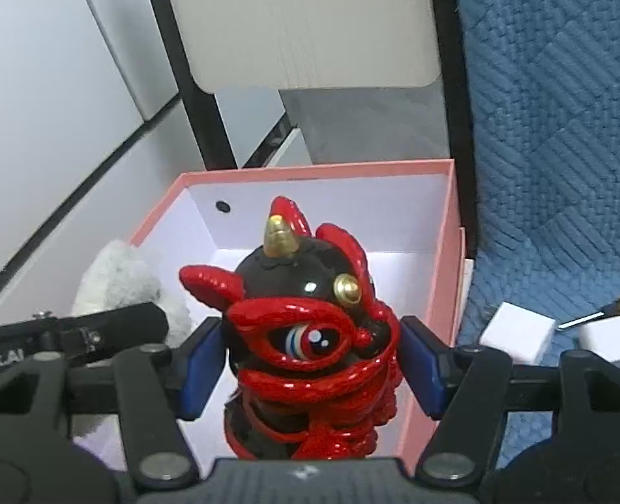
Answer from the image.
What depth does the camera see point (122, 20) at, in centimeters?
59.1 cm
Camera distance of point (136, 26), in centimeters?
61.4 cm
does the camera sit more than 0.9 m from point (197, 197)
no
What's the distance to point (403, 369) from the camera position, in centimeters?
12.6 cm
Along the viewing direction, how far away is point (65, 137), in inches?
21.7 in
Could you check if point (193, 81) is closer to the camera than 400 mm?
no
